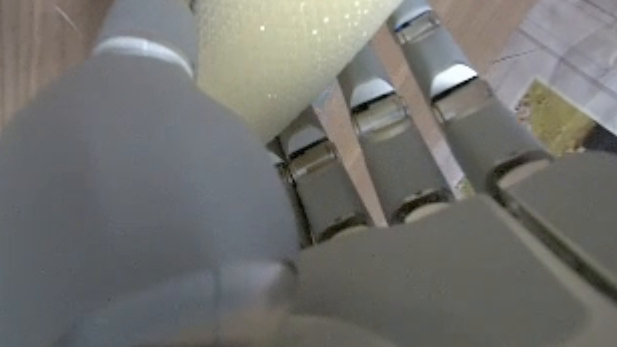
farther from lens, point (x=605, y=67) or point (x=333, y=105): point (x=605, y=67)
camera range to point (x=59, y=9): 6.3 inches
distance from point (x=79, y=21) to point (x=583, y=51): 17.3 inches
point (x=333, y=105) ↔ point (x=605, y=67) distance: 10.8 inches
